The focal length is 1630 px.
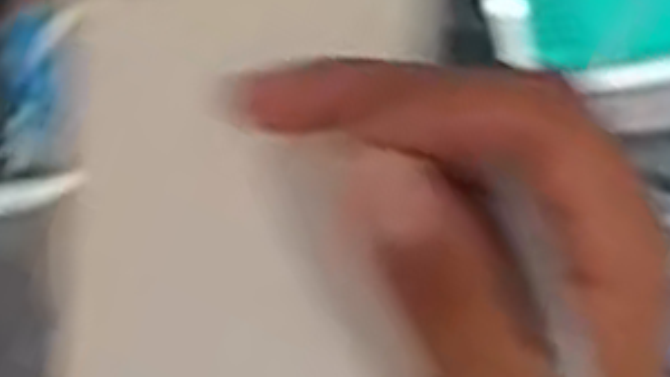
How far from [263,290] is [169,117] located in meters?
0.046

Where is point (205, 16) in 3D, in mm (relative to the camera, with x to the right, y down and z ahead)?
(-31, -40, 383)

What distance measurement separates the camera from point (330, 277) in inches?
15.19

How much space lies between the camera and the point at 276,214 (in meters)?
0.383

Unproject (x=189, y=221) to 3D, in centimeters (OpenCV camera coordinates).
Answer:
(-3.4, 0.8, 38.0)

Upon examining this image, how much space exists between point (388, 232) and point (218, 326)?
0.052m

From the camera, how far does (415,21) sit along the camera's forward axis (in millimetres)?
398

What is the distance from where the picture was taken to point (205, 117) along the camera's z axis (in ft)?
1.247

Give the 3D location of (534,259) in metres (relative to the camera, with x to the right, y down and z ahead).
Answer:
(0.044, 0.016, 0.365)

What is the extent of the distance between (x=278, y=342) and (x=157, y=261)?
3.4 cm

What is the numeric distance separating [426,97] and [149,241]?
0.238ft

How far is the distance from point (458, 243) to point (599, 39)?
484 mm

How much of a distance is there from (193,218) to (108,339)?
3.5cm

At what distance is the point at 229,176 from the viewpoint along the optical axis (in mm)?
382

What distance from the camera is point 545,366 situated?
35.8 cm

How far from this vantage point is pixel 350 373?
1.253ft

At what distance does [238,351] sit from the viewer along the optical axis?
1.247 feet

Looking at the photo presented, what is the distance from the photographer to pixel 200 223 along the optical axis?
380 mm
